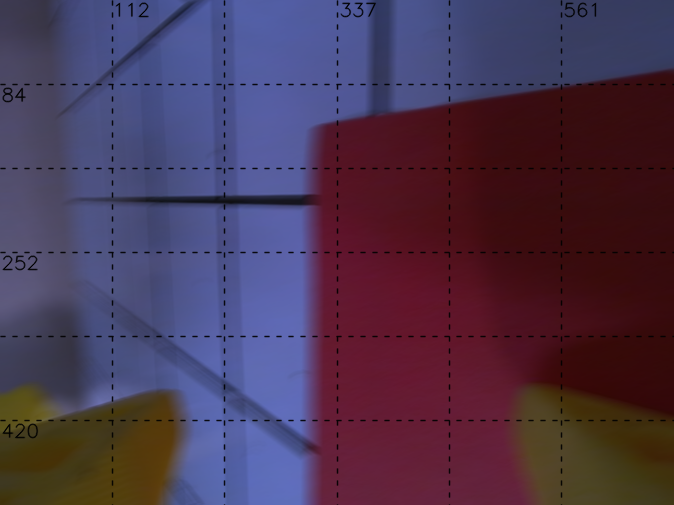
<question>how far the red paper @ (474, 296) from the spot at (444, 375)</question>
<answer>2.5 cm</answer>
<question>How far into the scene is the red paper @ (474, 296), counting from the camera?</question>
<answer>10.6 cm</answer>
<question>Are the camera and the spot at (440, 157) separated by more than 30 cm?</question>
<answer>no</answer>
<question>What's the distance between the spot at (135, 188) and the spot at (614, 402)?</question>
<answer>31.7 cm</answer>
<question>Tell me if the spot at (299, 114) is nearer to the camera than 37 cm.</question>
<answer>yes</answer>
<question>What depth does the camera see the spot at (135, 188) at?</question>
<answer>30.8 cm</answer>
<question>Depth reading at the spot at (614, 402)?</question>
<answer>7.8 cm</answer>
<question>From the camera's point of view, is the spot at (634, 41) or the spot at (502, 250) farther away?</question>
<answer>the spot at (502, 250)</answer>
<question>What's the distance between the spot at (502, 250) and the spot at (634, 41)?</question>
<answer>4.7 cm</answer>
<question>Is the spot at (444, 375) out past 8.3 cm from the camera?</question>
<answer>yes</answer>
